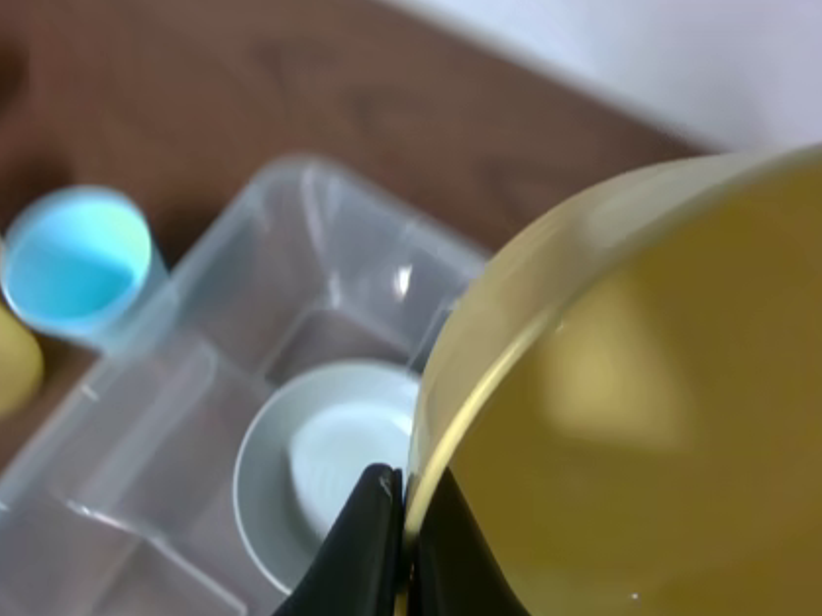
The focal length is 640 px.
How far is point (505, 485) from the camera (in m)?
0.127
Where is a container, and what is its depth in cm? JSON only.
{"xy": [95, 552], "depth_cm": 35.1}
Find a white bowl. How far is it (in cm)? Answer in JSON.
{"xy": [330, 426], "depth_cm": 37.3}
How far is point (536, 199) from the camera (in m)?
0.440
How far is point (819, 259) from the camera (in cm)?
11.9
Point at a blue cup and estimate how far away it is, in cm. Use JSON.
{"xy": [81, 259], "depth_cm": 36.1}
